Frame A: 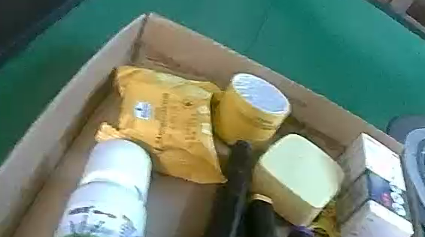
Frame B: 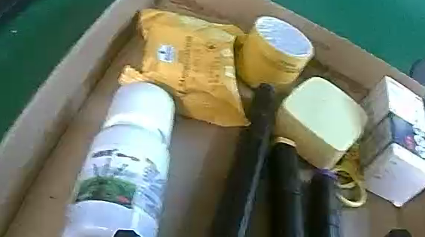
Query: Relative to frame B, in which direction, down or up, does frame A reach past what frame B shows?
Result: up
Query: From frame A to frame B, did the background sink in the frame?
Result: no
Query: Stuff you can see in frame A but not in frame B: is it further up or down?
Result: up
